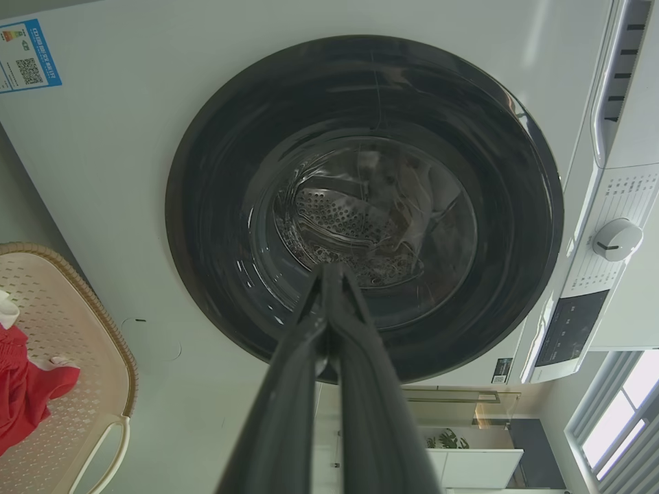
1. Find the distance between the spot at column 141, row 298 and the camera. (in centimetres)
53.8 cm
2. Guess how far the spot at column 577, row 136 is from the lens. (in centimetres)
38.0 cm
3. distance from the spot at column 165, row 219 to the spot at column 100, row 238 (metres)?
0.151 m
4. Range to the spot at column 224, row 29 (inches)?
13.9 in
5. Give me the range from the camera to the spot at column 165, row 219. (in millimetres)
422 mm
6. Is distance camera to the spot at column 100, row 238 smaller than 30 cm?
No
